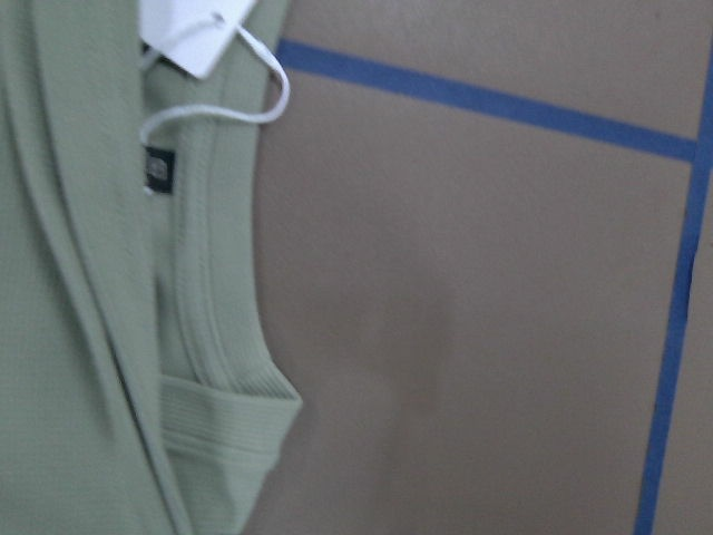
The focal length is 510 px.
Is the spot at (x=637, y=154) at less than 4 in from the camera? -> nope
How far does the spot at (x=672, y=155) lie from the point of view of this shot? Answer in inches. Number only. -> 8.8
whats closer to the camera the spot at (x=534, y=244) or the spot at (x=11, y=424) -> spot at (x=11, y=424)
